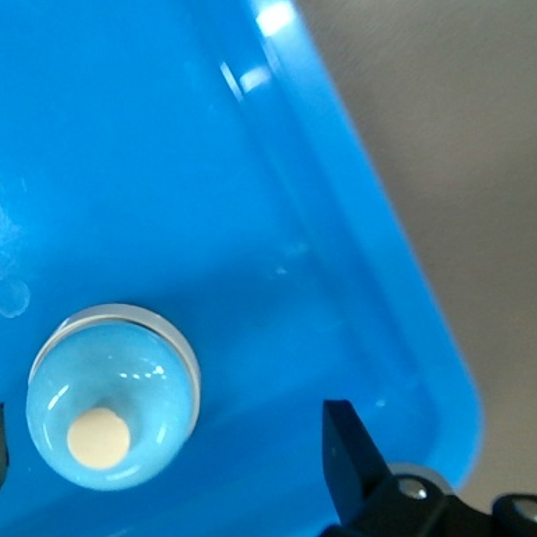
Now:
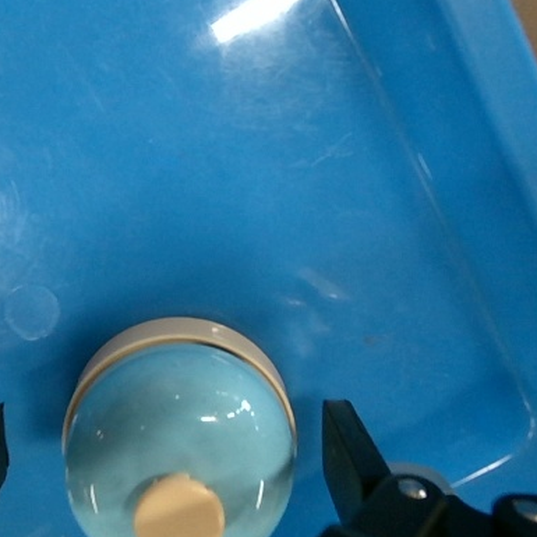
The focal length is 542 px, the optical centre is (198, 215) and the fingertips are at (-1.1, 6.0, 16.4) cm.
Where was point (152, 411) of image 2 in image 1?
[89, 367]
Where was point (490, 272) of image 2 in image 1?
[343, 277]
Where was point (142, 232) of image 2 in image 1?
[93, 240]
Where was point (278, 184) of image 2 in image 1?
[192, 206]
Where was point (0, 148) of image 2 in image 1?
out of view
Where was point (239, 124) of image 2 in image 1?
[165, 163]
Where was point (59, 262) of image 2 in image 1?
[31, 261]
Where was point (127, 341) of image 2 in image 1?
[77, 318]
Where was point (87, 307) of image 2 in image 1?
[51, 294]
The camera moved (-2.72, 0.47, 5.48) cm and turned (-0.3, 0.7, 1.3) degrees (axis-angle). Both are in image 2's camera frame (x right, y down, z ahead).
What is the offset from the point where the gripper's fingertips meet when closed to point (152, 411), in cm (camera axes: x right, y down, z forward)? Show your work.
Match in image 1: (89, 367)
Lens distortion: small
Corrected for the turn = (89, 367) rotated by (0.3, -0.7, -1.3) degrees = (86, 367)
Parallax in x = 86 − 152 = -66 px
Pixels from centre = 86 − 198 = -112 px
Depth = (focal length × move right − pixels from centre × move ahead) ÷ parallax = (542 × (-2.72) − (-112) × 5.48) ÷ (-66) = (-1474.24 − (-613.76)) ÷ (-66) = -860.48 ÷ (-66) = 13.0 cm
Right of the camera = (x − centre x) × depth ÷ focal length = (152 − 198) × 13.0 ÷ 542 = -1.1 cm
Down from the camera = (y − centre y) × depth ÷ focal length = (411 − 215) × 13.0 ÷ 542 = 4.7 cm
Offset = (right, down, depth) − fingertips = (-1.1, 4.7, 13.0) − (-1.1, 6.0, 16.4) = (0.0, -1.3, -3.4) cm
If I closed now, would that point be between the fingertips? maybe
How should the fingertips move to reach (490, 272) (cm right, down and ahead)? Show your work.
Match in image 1: (343, 277)
Lens distortion: small
Corrected for the turn = (343, 277) rotated by (0.3, -0.7, -1.3) degrees = (337, 271)
Parallax in x = 337 − 490 = -153 px
Pixels from centre = 337 − 198 = 139 px
Depth = (focal length × move right − pixels from centre × move ahead) ÷ parallax = (542 × (-2.72) − 139 × 5.48) ÷ (-153) = (-1474.24 − 761.72) ÷ (-153) = -2235.96 ÷ (-153) = 14.6 cm
Right of the camera = (x − centre x) × depth ÷ focal length = (490 − 198) × 14.6 ÷ 542 = 7.9 cm
Down from the camera = (y − centre y) × depth ÷ focal length = (272 − 215) × 14.6 ÷ 542 = 1.5 cm
Offset = (right, down, depth) − fingertips = (7.9, 1.5, 14.6) − (-1.1, 6.0, 16.4) = (9.0, -4.5, -1.8) cm
If I closed now, would that point be between the fingertips? no
